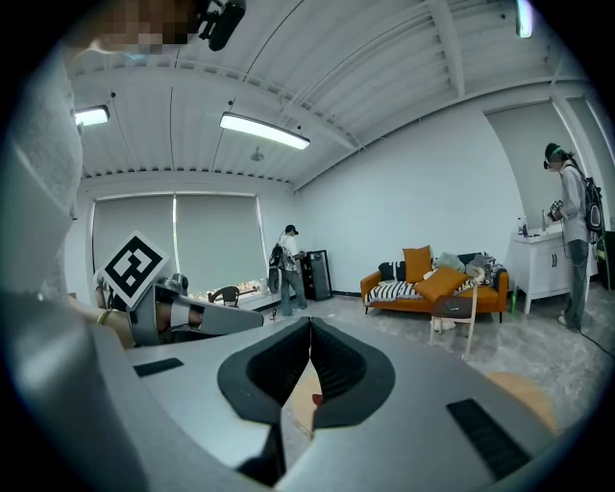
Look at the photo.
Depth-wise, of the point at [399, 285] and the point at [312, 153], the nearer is the point at [399, 285].
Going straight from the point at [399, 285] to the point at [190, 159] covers twelve feet.
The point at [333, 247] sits ten feet from the camera.
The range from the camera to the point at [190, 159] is six feet.
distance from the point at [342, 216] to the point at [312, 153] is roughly five feet
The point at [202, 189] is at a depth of eight feet.
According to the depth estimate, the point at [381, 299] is six feet from the camera.
